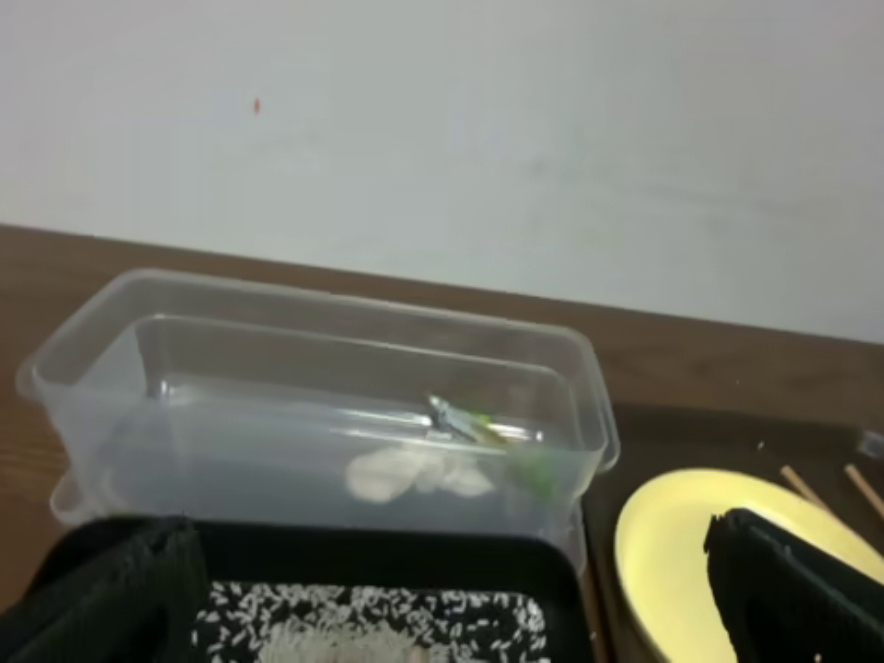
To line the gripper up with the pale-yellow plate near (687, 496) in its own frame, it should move 16.3 centimeters right and 21.0 centimeters down.
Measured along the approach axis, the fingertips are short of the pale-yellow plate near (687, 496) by 25.0 centimeters.
